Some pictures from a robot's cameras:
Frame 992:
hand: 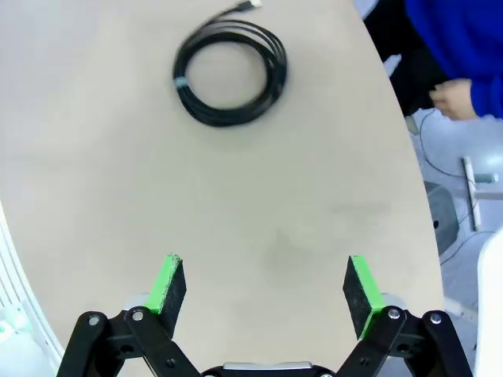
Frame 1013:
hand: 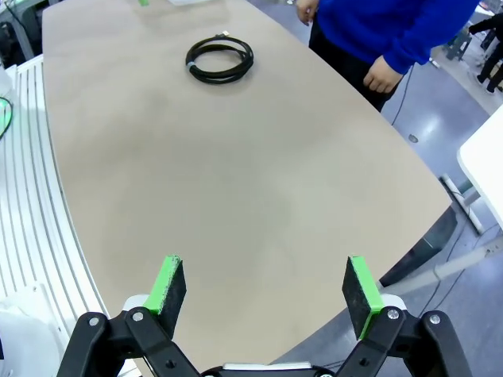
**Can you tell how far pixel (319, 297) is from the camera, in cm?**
35.6

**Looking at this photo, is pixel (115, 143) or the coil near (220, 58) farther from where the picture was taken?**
coil near (220, 58)

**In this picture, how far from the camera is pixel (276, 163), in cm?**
45.3

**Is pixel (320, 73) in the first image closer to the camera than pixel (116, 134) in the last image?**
Yep

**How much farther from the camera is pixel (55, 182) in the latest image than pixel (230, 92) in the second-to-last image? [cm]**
19.2

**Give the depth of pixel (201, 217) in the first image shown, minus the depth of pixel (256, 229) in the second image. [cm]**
-5.4

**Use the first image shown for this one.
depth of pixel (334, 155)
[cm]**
36.9

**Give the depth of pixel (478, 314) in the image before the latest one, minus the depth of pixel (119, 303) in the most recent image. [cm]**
13.0

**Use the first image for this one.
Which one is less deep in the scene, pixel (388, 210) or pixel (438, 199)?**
pixel (388, 210)

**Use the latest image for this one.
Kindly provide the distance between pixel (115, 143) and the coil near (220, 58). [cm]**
29.2

